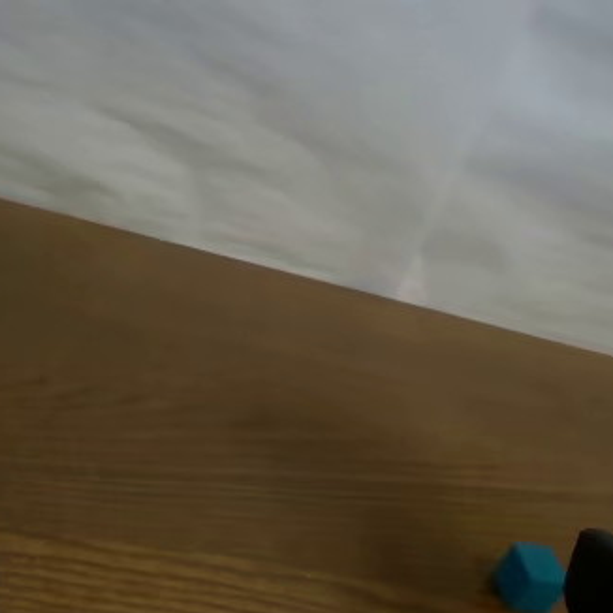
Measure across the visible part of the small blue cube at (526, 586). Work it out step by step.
Actual size ≈ 4.0 cm
Opposite edges: (515, 609), (546, 547)
Size in pixels = √((546 − 515)² + (609 − 547)²) = 69 px
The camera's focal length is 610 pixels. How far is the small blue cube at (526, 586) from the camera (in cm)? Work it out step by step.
Depth = focal length × actual size / size in pixels = 610 × 4.0 / 69 = 35.4 cm
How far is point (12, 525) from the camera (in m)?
0.289
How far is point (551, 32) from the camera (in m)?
0.544
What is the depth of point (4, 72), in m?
0.529
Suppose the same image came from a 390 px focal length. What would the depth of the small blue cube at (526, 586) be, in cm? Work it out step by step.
Depth = focal length × actual size / size in pixels = 390 × 4.0 / 69 = 22.6 cm
